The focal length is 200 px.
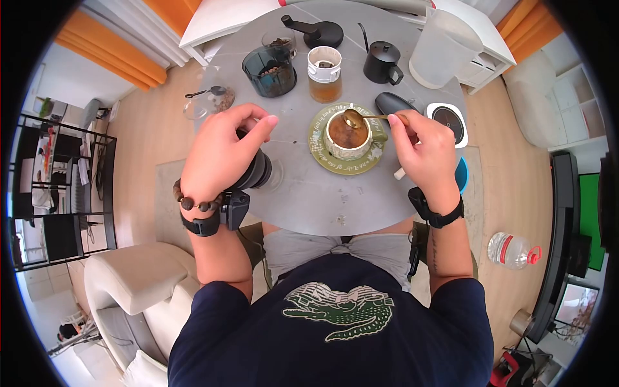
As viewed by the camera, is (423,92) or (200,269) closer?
(200,269)

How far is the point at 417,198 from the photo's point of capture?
30.8 centimetres

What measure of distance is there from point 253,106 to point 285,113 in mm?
218

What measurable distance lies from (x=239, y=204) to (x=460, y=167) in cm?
102.2

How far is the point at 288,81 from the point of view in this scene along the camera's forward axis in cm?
40.9

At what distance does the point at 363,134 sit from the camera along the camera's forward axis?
359 millimetres

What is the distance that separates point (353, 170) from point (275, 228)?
0.313m

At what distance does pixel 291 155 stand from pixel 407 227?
425mm

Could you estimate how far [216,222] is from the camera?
0.816ft

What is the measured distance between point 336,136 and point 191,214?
30.8cm

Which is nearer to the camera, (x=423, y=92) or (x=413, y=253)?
(x=423, y=92)

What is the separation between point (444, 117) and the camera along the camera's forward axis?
14.16 inches

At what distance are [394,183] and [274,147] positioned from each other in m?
0.287

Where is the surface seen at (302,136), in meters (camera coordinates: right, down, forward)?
(-0.021, -0.150, 0.431)

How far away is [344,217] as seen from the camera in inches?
16.83

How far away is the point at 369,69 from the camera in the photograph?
391 mm

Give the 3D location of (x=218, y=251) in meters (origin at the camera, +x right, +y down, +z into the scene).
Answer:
(-0.143, 0.074, 0.275)

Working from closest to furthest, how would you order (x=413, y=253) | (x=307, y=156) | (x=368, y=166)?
(x=368, y=166)
(x=307, y=156)
(x=413, y=253)

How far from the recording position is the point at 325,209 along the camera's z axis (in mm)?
433

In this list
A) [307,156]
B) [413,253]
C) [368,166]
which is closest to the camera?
[368,166]

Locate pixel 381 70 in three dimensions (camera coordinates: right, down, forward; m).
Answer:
(0.167, -0.317, 0.376)

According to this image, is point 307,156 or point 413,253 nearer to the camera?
point 307,156

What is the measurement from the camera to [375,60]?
35.2cm
